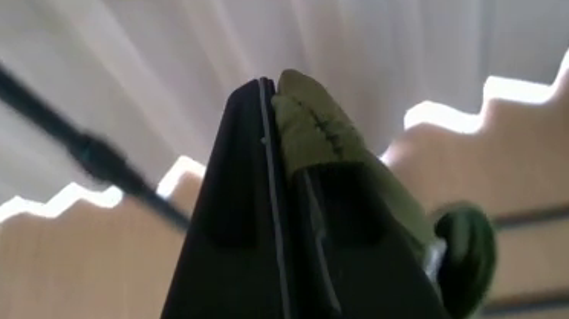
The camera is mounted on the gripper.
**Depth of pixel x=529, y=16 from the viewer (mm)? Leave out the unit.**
986

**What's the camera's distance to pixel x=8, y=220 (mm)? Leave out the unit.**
1429

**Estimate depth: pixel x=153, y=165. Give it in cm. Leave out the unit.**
127.9

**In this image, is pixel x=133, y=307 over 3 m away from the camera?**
no

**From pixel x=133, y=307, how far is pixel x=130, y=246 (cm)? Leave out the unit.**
15.8

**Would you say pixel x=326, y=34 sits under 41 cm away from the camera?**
no

